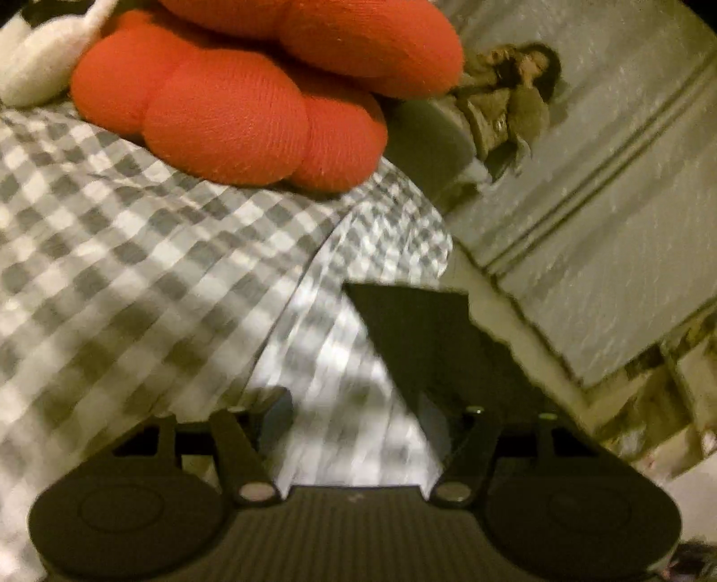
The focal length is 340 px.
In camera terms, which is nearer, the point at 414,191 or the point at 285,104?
the point at 285,104

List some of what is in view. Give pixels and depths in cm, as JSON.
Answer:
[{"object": "checked cover", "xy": [148, 269], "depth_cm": 15.4}]

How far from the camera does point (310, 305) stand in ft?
0.636

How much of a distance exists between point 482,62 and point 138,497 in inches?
56.31

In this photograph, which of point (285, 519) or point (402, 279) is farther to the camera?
point (402, 279)

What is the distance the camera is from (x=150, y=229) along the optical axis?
0.534 ft

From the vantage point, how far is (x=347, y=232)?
0.903 ft

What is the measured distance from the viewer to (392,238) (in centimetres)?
34.1

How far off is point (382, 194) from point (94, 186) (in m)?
0.328

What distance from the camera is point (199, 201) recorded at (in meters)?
0.204

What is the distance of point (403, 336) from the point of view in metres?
0.221

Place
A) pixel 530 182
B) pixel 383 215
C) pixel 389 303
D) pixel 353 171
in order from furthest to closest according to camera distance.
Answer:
pixel 530 182 → pixel 383 215 → pixel 353 171 → pixel 389 303

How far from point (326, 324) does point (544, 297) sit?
1819mm

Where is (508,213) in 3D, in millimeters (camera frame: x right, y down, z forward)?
(788, -524, 1523)

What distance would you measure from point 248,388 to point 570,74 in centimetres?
181.6

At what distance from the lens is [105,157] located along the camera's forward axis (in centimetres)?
16.2

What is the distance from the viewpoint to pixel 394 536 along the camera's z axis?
48 millimetres

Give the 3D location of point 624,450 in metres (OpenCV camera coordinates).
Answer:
(1.506, 0.746, 1.305)
